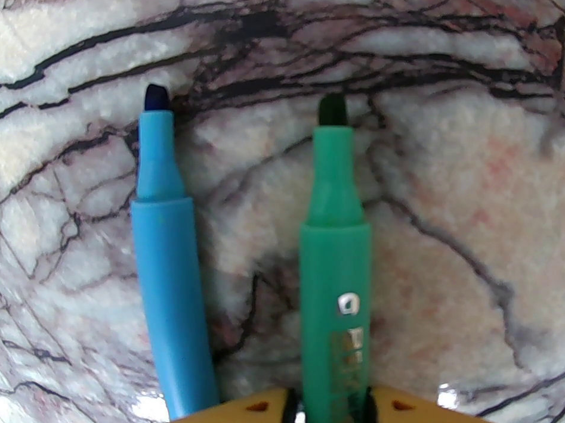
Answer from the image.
How far do you have to raise or lower the gripper, in its own frame, to point straight at the blue pen at (164, 246)?
3.5 centimetres up

How far do you have to raise or lower the gripper, in its own frame, to point straight at the green pen at (335, 276)?
3.3 centimetres up

teleop check: sideways distance from claw to the blue pen at (164, 246)?
3.8 centimetres to the left

By how much should the gripper move forward to bring its tips level with the blue pen at (164, 246)?
approximately 0.6 centimetres

